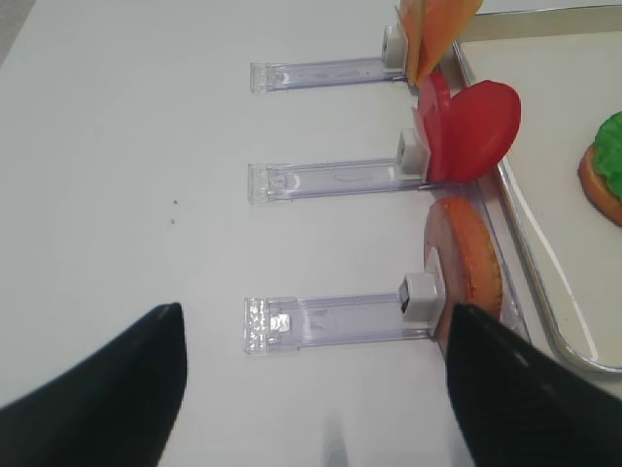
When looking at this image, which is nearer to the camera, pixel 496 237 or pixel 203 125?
pixel 496 237

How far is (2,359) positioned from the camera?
33.5cm

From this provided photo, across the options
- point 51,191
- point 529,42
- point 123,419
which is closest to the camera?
point 123,419

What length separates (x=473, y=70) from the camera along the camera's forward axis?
47.7cm

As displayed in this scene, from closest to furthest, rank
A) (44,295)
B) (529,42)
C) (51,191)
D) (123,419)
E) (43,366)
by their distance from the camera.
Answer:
(123,419), (43,366), (44,295), (51,191), (529,42)

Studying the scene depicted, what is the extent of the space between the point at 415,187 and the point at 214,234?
17.0cm

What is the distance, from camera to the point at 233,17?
1.845 feet

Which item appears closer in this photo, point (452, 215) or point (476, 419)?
point (476, 419)

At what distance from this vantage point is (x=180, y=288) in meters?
0.357

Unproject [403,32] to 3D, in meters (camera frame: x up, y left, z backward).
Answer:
(0.166, -0.085, -0.445)

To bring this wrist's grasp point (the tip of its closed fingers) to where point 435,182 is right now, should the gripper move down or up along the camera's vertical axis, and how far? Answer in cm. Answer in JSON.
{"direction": "up", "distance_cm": 5.2}

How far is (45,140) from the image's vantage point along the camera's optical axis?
46.1 centimetres

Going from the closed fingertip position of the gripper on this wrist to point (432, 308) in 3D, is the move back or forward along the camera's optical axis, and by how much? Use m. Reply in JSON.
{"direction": "forward", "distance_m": 0.179}

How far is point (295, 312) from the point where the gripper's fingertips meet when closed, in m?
0.223

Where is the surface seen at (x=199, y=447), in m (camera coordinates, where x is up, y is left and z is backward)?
(-0.144, 0.069, -0.293)

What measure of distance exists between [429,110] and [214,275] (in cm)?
20.3

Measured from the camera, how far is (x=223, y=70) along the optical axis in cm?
50.6

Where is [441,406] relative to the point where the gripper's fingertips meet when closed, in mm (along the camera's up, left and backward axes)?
(-92, -79, -176)

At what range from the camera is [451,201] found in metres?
0.276

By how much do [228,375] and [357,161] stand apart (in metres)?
0.205

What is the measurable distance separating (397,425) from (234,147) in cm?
26.9

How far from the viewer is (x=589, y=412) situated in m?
0.071

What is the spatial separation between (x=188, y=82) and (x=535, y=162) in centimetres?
34.3

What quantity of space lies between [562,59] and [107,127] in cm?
45.0

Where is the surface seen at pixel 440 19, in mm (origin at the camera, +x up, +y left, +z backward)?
(168, -113, -420)

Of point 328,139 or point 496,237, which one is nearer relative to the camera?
point 496,237

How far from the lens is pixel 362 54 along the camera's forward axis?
502mm
